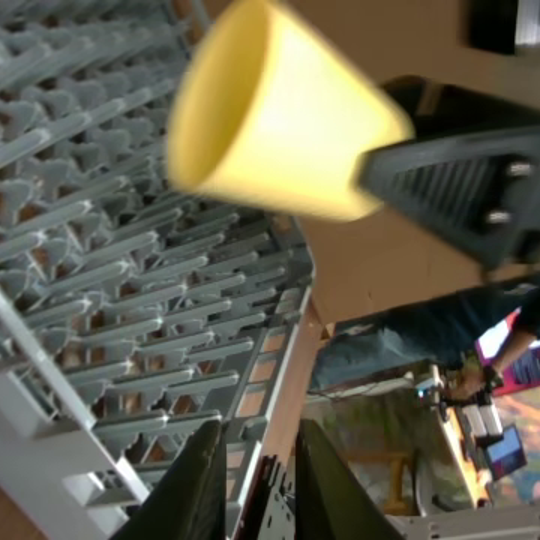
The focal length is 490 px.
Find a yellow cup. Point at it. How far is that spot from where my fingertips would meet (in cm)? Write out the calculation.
Where the fingertips would meet: at (260, 443), depth ≈ 9.5 cm
Yellow cup: at (282, 114), depth ≈ 16.1 cm
Ahead = object depth - fingertip depth = 16.1 - 9.5 = 6.6 cm
Right of the fingertips ≈ 0.7 cm
Down from the fingertips ≈ -8.5 cm
Straight-line distance = √(ahead² + right² + down²) = √(6.6² + 0.7² + (-8.5)²) = 10.8 cm
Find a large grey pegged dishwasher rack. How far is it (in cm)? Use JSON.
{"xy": [18, 173], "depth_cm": 38.7}
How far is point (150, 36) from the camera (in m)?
0.572
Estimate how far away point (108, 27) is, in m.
0.510
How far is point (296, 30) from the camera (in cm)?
16.4
